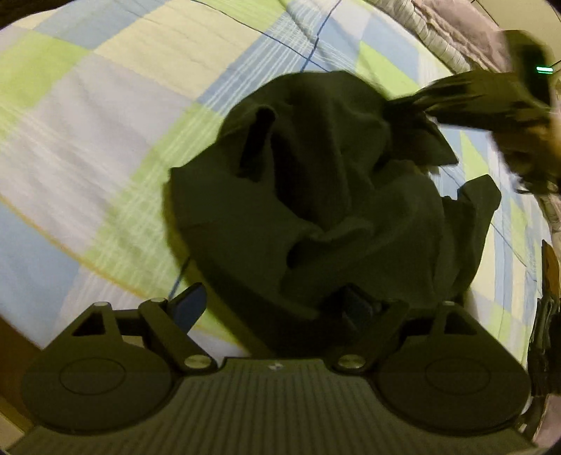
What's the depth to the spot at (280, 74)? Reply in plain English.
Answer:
0.254m, roughly.
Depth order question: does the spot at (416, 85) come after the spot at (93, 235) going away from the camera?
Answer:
yep
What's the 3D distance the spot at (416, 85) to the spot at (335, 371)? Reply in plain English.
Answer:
About 0.479m.
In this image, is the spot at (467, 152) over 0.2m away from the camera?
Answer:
yep
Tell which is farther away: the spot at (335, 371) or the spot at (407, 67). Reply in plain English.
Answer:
The spot at (407, 67), it's more distant.
